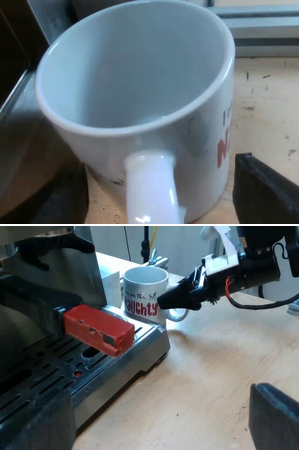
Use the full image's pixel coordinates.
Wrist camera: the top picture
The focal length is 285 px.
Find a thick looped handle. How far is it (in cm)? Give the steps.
Pixel: (149, 186)
Edges: (126, 188), (175, 186)
Size in the image = √((175 - 126)² + (188 - 186)²) = 49 px
Physical size ≈ 1.7 cm
Distance = focal length × physical size / size in the image = 285 × 1.7 / 49 = 9.9 cm
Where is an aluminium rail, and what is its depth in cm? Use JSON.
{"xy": [261, 28], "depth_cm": 21.9}
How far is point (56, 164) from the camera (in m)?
0.18
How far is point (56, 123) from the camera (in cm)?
10.2
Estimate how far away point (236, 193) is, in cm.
10.9
